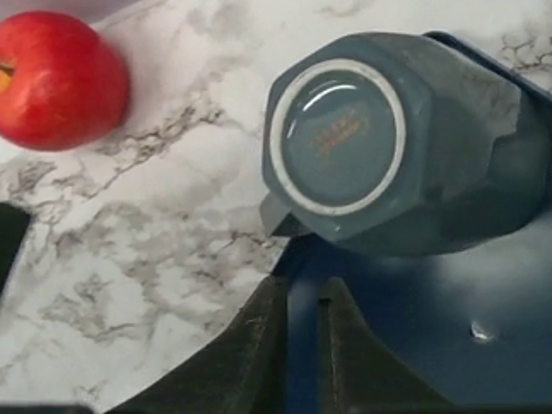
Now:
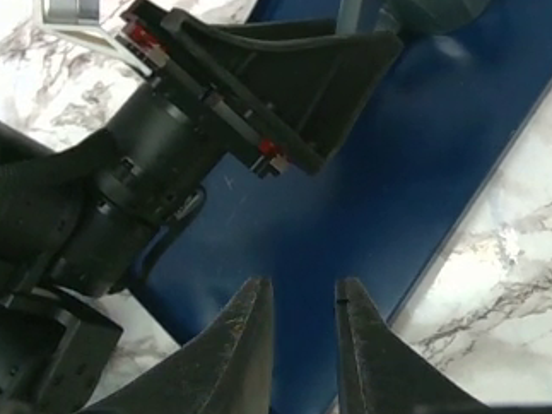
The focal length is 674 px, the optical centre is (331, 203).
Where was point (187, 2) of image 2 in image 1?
[204, 191]
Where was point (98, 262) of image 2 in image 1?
moved
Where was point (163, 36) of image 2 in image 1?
out of view
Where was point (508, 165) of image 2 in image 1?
out of view
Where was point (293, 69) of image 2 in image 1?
out of view
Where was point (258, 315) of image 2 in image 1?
on the gripper
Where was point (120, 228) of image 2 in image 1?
moved
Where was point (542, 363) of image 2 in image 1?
out of view
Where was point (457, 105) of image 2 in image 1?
out of view
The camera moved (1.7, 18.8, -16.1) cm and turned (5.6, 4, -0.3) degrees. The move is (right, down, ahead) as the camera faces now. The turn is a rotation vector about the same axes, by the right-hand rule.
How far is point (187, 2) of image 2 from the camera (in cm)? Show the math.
In image 1: (204, 191)
Lens distortion: small
Without the rotation = (204, 191) rotated by (-5.6, -4, 0.3) degrees = (154, 257)
Disparity in y = 257 − 2 = 255 px
Pixels from centre = 257 − 203 = 54 px
Depth = (focal length × move down − pixels from centre × move ahead) / disparity = (674 × 18.8 − 54 × (-16.1)) / 255 = (12671.2 − (-869.4)) / 255 = 13540.6 / 255 = 53.1 cm
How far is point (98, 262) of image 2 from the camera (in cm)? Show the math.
In image 1: it moved, so can't triangulate
Depth ≈ 31.5 cm
